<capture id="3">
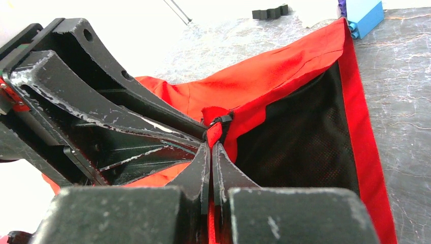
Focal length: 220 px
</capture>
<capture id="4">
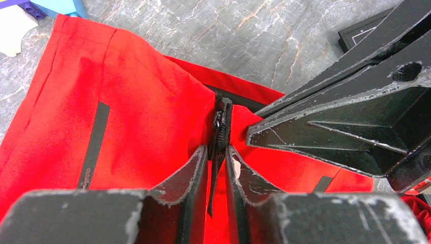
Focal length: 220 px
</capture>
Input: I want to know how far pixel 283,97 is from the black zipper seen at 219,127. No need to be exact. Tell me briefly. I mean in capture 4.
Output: My estimate is 4 cm.
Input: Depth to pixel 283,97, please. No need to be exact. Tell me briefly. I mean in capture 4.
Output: Pixel 283,97 sits about 13 cm away.
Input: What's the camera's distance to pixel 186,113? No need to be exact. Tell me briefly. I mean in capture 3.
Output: Maybe 46 cm.
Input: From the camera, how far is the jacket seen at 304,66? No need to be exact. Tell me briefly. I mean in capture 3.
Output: 27 cm from the camera.
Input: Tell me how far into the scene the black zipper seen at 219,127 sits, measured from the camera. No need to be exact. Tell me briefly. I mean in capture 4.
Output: About 14 cm from the camera.
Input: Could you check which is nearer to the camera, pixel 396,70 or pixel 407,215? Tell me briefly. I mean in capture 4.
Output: Pixel 407,215.
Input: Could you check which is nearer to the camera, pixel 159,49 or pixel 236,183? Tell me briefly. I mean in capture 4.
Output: The closer one is pixel 236,183.
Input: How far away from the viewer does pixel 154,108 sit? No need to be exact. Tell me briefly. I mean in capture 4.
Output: 24 cm or so.
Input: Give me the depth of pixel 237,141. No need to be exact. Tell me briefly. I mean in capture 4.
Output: That's 15 cm.
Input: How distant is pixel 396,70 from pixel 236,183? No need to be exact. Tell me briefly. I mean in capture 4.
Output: 8 cm or so.
